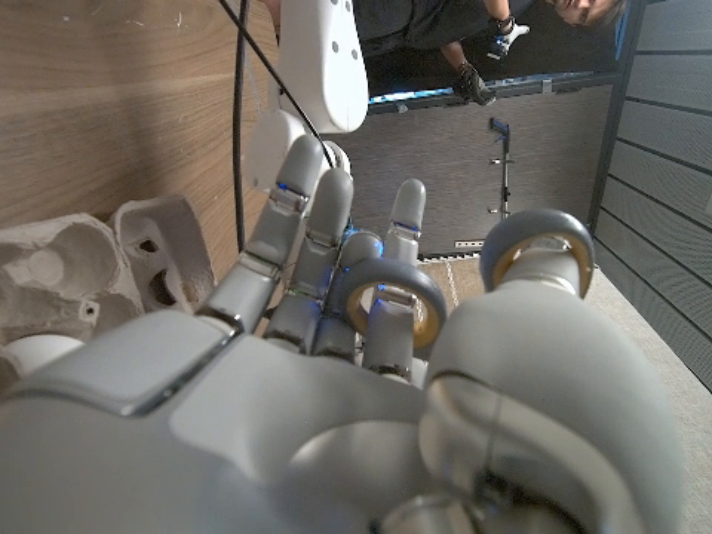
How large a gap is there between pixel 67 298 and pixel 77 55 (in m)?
0.195

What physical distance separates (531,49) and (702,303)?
145.1 cm

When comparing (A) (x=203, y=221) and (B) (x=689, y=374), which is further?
(B) (x=689, y=374)

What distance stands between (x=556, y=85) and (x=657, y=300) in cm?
121.5

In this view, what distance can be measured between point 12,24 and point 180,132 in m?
0.167

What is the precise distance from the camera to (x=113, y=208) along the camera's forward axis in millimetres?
310

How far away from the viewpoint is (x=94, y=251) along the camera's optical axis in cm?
26.0

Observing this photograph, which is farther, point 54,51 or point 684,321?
point 684,321

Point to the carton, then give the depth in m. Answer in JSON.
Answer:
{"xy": [39, 289], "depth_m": 0.220}

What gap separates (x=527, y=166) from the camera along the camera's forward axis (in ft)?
6.560

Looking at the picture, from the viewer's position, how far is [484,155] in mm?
2002

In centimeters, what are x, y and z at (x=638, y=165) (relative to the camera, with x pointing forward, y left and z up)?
(167.0, -154.1, 51.2)

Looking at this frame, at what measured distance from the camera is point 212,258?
448mm

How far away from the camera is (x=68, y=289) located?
25.4cm

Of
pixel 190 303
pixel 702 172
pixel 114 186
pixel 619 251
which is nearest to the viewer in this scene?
pixel 114 186

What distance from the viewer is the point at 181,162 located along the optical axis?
1.344ft

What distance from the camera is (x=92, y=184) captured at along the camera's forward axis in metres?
0.293

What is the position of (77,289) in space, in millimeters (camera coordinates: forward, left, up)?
(256, 198, -16)
